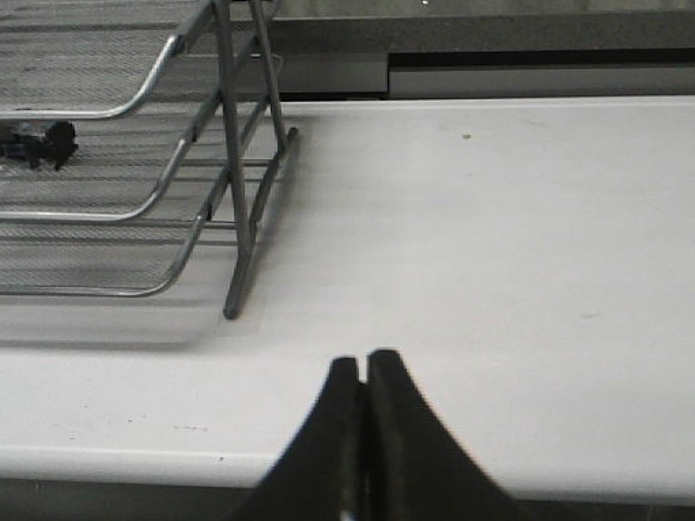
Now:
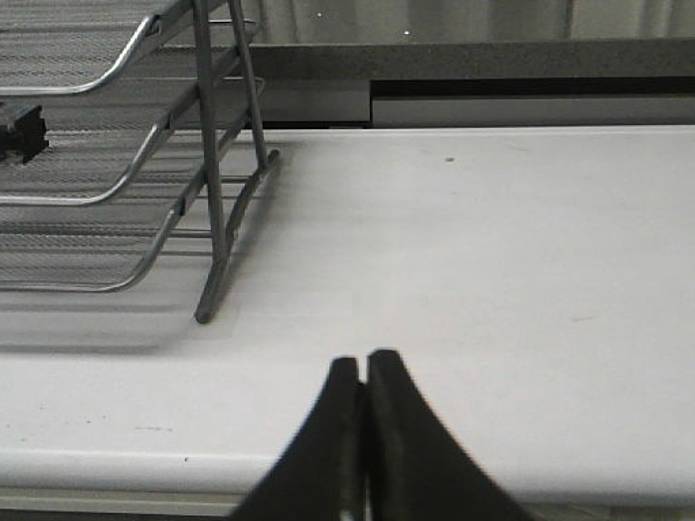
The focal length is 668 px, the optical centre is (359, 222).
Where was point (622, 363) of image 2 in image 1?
[627, 364]
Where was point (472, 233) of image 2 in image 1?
[487, 221]
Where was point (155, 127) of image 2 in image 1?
[182, 141]
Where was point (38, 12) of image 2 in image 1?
[58, 1]
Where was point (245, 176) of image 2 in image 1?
[266, 160]
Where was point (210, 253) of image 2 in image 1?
[235, 245]
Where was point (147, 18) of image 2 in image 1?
[171, 35]
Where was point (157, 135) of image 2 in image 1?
[184, 150]
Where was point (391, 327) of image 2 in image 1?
[408, 323]
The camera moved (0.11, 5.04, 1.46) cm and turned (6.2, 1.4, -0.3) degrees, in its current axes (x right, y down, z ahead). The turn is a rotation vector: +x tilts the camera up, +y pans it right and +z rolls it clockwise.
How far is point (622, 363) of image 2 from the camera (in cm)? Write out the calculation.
In image 1: (627, 364)
Lens distortion: small
Without the rotation = (627, 364) rotated by (-6.2, -1.4, 0.3) degrees = (615, 441)
Parallax in y = 441 - 363 = 78 px
Pixels from centre = 441 - 222 = 219 px
Depth = (focal length * move down - pixels from centre * move ahead) / parallax = (668 * 5.04 - 219 * 1.46) / 78 = (3366.72 - 319.74) / 78 = 3046.98 / 78 = 39.1 cm
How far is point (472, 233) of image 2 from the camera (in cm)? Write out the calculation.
In image 1: (487, 221)
Lens distortion: small
Without the rotation = (487, 221) rotated by (-6.2, -1.4, 0.3) degrees = (471, 294)
Parallax in y = 294 - 233 = 61 px
Pixels from centre = 294 - 222 = 72 px
Depth = (focal length * move down - pixels from centre * move ahead) / parallax = (668 * 5.04 - 72 * 1.46) / 61 = (3366.72 - 105.12) / 61 = 3261.6 / 61 = 53.5 cm
